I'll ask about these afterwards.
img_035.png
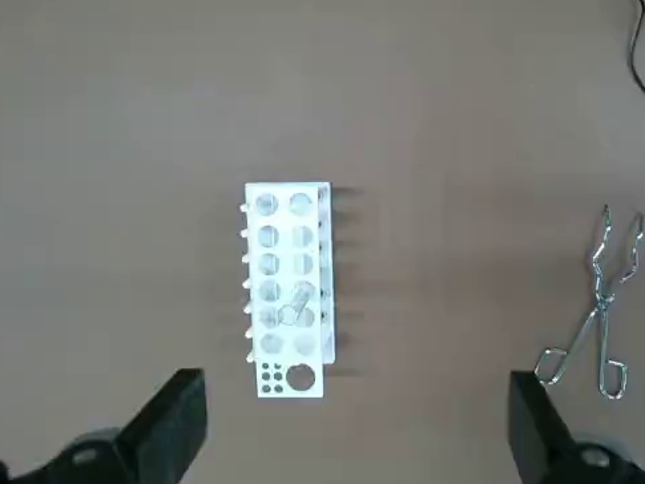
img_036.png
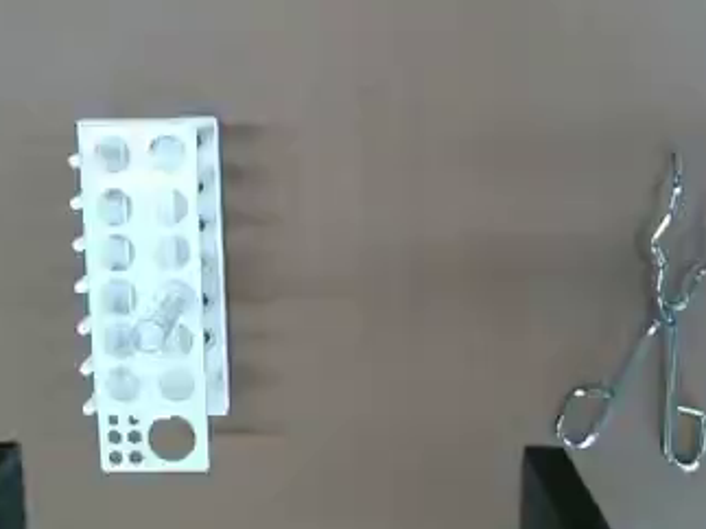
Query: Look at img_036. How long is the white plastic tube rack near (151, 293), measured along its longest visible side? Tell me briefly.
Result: My estimate is 8.8 in.
